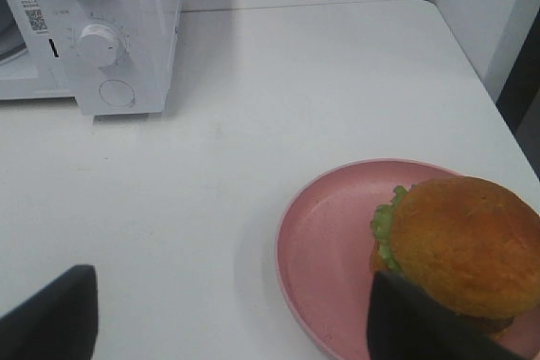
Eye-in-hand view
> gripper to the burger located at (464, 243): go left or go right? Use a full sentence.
To reach the burger located at (464, 243), the hand has to go right.
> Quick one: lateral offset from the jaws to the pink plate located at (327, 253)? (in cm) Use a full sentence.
With respect to the gripper tips, the lateral displacement of the pink plate located at (327, 253) is 8.1cm right.
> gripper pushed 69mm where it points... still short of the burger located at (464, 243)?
yes
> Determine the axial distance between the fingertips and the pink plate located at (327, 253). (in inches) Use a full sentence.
The axial distance from the jaws to the pink plate located at (327, 253) is 9.8in.
